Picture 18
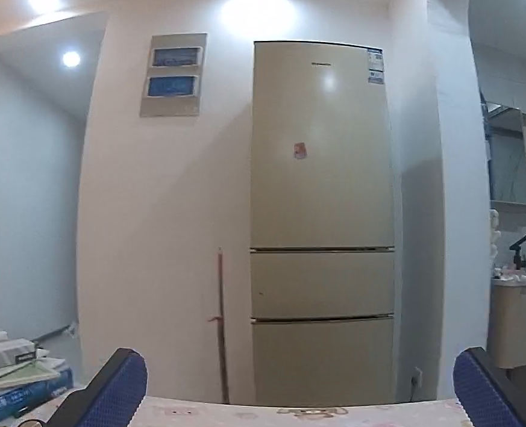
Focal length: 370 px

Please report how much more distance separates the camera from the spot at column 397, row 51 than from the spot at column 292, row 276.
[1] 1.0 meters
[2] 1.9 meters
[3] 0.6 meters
3

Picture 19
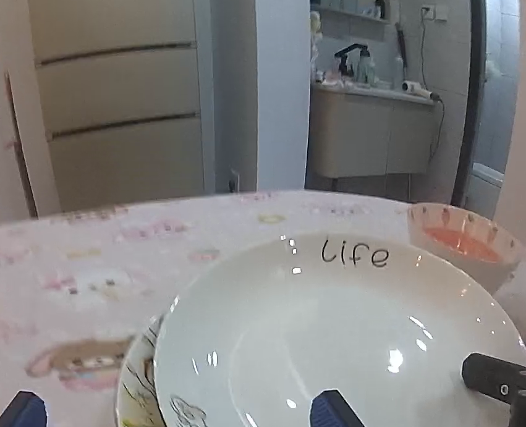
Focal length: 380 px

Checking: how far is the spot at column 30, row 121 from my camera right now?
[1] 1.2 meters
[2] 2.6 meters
1

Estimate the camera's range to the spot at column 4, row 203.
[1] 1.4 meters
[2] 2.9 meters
1

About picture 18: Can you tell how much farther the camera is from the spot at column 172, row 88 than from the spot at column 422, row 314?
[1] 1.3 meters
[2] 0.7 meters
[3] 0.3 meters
3

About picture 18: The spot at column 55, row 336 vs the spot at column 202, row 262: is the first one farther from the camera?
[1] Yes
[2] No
1

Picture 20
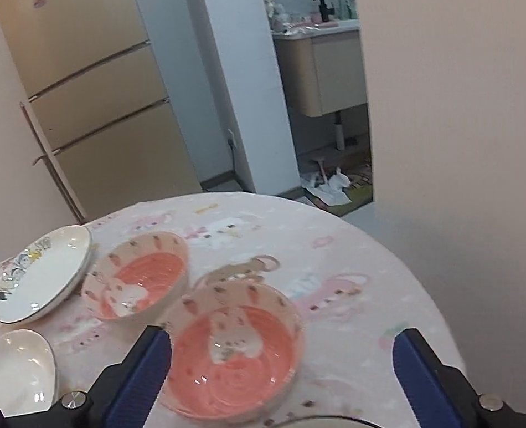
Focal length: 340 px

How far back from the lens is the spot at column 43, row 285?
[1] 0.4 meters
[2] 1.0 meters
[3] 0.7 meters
1

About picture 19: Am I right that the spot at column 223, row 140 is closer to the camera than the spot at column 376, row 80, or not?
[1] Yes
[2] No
1

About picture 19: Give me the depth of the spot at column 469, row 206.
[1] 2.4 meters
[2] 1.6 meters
1

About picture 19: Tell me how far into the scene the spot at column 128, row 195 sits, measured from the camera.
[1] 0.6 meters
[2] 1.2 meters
2

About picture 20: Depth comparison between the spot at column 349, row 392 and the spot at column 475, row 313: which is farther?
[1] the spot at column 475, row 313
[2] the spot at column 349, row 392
1

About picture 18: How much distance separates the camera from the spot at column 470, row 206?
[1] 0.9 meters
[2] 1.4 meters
2

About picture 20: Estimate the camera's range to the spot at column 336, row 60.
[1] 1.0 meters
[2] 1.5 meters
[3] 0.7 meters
2

